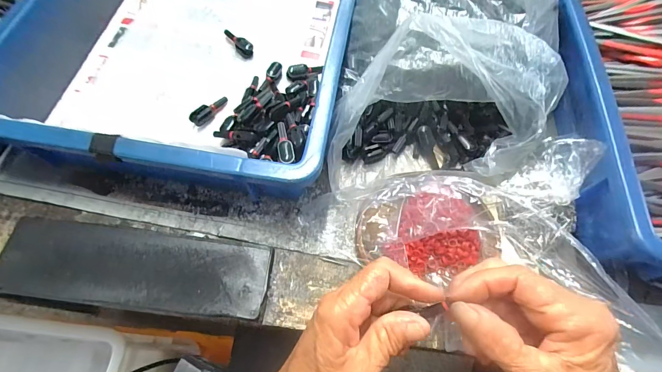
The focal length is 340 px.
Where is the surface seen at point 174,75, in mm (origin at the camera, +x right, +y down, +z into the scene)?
(-165, -116, 358)

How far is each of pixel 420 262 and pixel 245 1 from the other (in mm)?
366

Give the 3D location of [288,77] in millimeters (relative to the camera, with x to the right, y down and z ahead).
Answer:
(-44, -114, 356)

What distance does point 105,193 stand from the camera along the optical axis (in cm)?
31.0

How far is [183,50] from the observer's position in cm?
37.2

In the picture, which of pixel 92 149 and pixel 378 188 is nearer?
pixel 92 149

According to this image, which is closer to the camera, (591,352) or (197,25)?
(591,352)

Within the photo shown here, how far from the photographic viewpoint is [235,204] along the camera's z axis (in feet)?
1.01

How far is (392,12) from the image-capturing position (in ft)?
0.98

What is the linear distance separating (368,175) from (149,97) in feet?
0.77

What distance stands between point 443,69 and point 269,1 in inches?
10.17

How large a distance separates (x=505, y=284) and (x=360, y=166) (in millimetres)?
168

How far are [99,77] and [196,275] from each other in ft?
0.79

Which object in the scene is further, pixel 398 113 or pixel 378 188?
pixel 398 113

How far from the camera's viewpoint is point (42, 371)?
421mm

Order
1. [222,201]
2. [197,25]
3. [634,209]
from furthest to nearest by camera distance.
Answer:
1. [197,25]
2. [222,201]
3. [634,209]

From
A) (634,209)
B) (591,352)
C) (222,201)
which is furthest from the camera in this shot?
(222,201)

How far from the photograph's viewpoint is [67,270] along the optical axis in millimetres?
270

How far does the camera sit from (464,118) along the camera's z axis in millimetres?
319

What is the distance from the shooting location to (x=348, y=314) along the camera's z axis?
0.19 meters

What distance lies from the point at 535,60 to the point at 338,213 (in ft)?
0.68

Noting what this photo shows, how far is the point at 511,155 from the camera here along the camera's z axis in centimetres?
28.5

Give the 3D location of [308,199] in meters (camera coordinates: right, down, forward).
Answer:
(-0.020, 0.012, 0.310)
